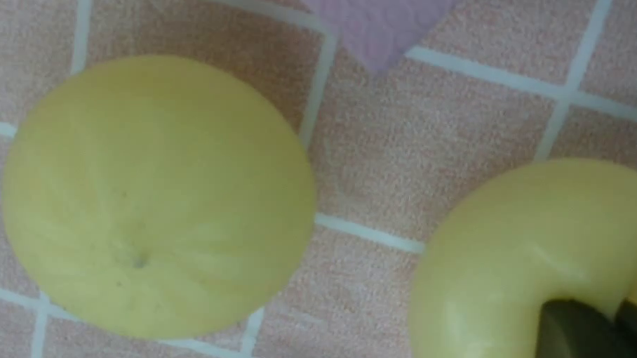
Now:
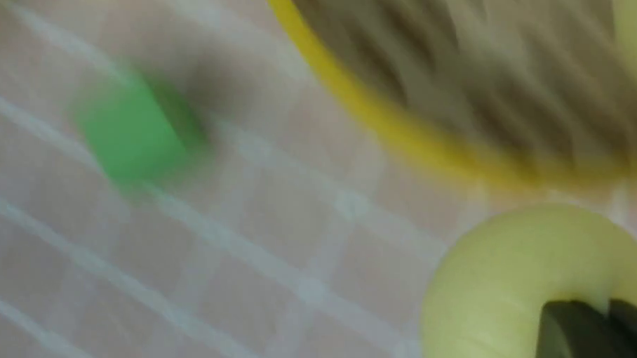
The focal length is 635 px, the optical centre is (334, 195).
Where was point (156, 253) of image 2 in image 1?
out of view
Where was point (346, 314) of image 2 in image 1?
out of view
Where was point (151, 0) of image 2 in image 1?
out of view
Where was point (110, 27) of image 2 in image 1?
out of view
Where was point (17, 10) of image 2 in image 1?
out of view
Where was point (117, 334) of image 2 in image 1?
out of view
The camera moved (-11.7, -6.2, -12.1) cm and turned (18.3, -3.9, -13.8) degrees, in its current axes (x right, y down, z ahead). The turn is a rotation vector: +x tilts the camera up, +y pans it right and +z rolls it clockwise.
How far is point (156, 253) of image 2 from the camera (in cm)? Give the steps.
Match in image 1: out of view, so can't triangulate
Estimated depth ~ 27.2 cm
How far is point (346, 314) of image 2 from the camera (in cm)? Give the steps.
Match in image 1: out of view, so can't triangulate
Estimated depth ~ 26.7 cm
